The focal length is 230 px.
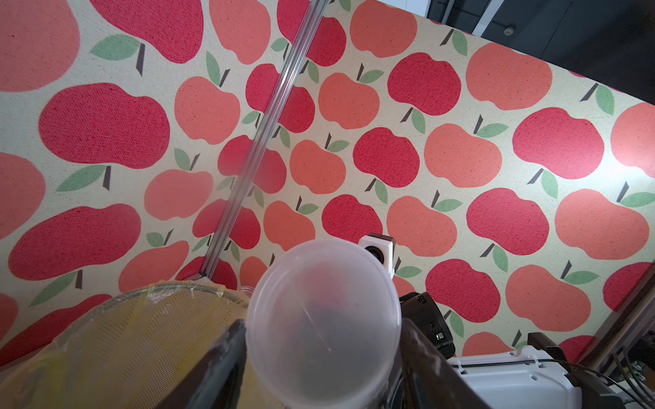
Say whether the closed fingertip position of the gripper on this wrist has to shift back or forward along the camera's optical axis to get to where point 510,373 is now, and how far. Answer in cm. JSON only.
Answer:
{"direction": "forward", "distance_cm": 16.9}

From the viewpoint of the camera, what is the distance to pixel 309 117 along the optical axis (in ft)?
2.34

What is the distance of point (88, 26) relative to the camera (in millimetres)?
309

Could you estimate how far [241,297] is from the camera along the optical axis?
1.165 ft

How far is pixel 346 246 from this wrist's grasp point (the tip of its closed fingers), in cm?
3.4

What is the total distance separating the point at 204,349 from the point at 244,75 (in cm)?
57.0

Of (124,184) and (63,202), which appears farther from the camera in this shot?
(124,184)

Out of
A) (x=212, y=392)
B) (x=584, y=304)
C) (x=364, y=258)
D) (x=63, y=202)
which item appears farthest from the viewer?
(x=584, y=304)

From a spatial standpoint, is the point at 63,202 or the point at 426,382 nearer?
the point at 426,382

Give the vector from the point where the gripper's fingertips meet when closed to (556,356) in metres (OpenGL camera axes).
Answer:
(0.295, -0.134, -0.193)

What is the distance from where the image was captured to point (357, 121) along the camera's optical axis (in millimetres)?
670

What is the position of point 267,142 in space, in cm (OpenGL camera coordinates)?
(-18.1, 17.6, -74.9)

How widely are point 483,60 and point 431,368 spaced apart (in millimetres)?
736

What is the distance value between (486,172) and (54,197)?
0.87 m

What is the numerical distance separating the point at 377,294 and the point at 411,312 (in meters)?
0.21

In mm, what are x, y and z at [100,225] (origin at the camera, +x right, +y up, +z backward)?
(-422, -45, -433)

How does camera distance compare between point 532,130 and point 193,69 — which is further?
point 532,130

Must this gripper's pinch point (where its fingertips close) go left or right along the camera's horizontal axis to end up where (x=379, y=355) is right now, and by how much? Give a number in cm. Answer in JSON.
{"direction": "right", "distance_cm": 2.1}

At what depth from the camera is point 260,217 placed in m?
0.77

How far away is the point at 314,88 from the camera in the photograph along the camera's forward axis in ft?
2.31

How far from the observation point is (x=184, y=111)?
48.9 cm

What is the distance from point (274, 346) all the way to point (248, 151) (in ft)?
2.36

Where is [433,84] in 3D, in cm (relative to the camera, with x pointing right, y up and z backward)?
(29.5, 29.1, -61.1)

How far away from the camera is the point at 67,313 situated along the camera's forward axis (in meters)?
0.45

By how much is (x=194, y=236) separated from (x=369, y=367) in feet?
2.39

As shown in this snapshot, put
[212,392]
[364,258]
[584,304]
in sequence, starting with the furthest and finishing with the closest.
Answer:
1. [584,304]
2. [364,258]
3. [212,392]

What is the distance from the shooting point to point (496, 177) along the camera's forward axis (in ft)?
1.91
